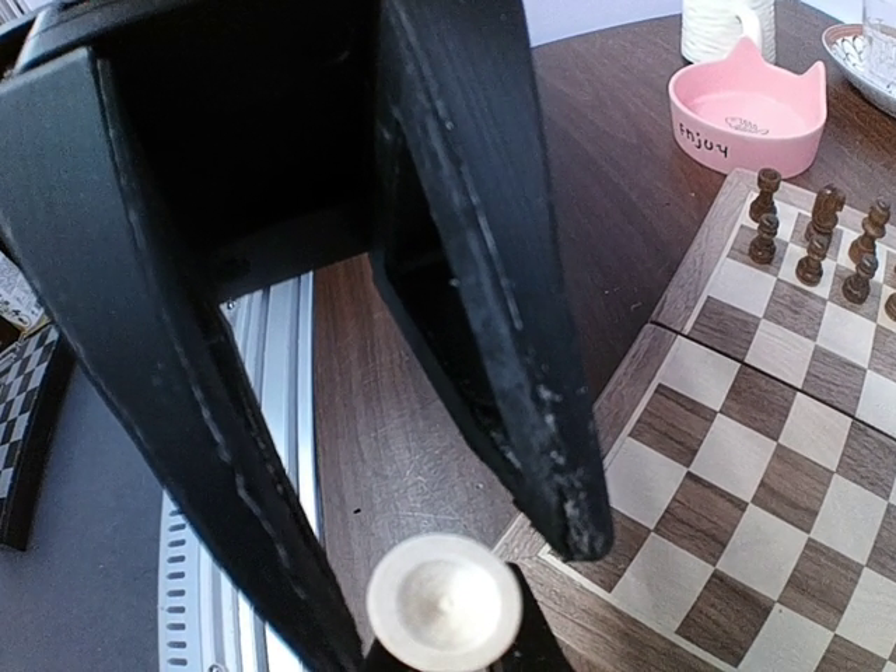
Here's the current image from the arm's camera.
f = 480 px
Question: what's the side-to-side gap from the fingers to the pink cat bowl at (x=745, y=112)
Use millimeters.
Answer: I'd say 235 mm to the right.

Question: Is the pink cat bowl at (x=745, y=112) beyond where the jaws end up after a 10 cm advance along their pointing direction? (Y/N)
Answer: Y

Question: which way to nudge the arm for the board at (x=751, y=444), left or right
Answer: It's right for the board at (x=751, y=444).

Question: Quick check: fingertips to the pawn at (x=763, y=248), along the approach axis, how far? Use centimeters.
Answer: Roughly 14.9 cm.

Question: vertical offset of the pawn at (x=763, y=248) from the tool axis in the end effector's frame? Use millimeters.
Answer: The gripper should go 42 mm up.

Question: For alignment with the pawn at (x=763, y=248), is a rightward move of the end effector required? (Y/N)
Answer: Y

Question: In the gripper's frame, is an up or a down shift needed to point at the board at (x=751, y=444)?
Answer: Shift down.

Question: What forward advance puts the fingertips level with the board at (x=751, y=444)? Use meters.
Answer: About 0.075 m, forward only.

